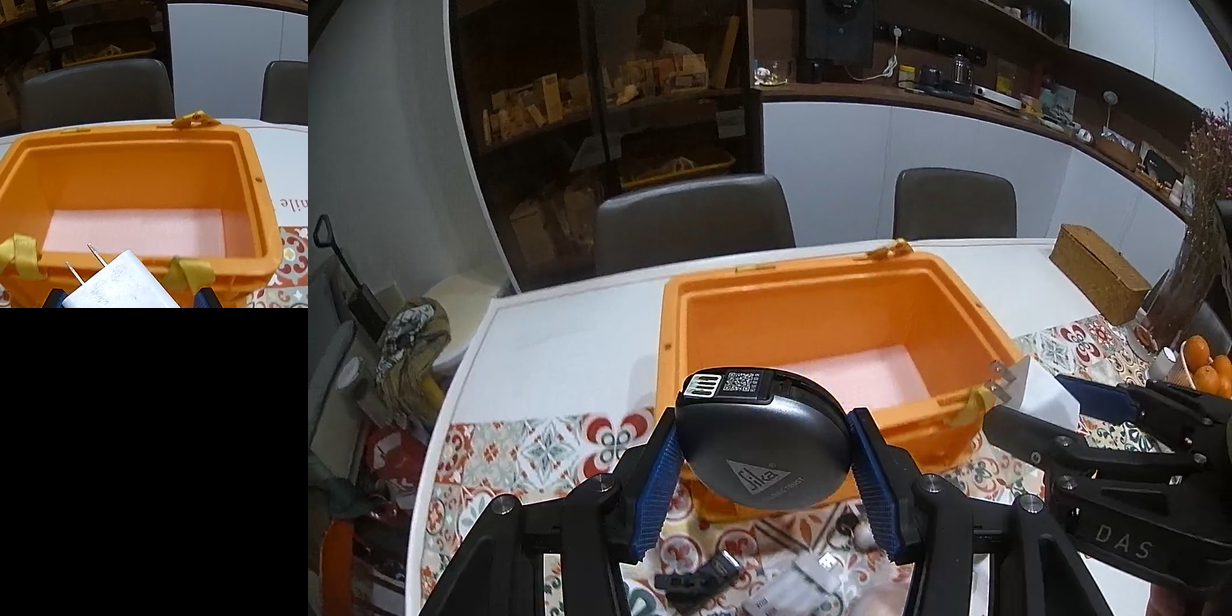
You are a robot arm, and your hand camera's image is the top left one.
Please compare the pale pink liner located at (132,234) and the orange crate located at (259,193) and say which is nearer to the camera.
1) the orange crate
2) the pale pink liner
1
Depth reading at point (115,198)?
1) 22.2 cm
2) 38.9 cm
2
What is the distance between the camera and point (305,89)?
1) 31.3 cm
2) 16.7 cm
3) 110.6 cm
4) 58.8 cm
4
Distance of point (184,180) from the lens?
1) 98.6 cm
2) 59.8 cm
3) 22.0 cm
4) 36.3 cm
4
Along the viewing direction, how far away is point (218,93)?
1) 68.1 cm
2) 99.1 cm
2
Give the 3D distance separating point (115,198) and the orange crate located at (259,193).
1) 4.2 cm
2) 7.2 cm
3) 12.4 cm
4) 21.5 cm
4
